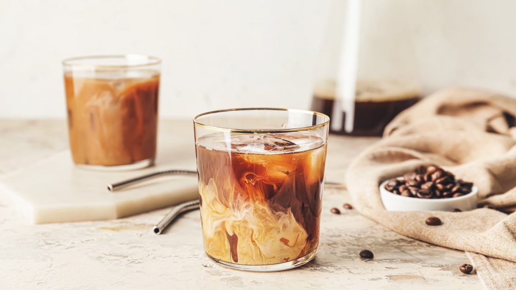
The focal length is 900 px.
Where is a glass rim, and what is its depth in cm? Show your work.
Pixel: (262, 130)
Endpoints: (194, 122), (329, 120)
Apparent size = √((329 - 194)² + (122 - 120)²) = 135 px
Actual size ≈ 8.5 cm
Depth = focal length · actual size / apparent size = 900 · 8.5 / 135 = 56.7 cm
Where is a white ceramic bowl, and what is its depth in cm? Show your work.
Pixel: (427, 203)
Endpoints: (382, 200), (475, 203)
Apparent size = √((475 - 382)² + (203 - 200)²) = 93 px
Actual size ≈ 7.0 cm
Depth = focal length · actual size / apparent size = 900 · 7.0 / 93 = 67.7 cm
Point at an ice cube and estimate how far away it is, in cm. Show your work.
Pixel: (268, 145)
Endpoints: (237, 148), (298, 145)
Apparent size = √((298 - 237)² + (148 - 145)²) = 61 px
Actual size ≈ 3.9 cm
Depth = focal length · actual size / apparent size = 900 · 3.9 / 61 = 57.5 cm
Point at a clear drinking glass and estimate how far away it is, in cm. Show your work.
Pixel: (260, 185)
Endpoints: (260, 271), (261, 108)
Apparent size = √((261 - 260)² + (271 - 108)²) = 163 px
Actual size ≈ 10.4 cm
Depth = focal length · actual size / apparent size = 900 · 10.4 / 163 = 57.4 cm
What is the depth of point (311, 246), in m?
0.59
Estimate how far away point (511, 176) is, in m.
0.73
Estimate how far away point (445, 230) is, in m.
0.62
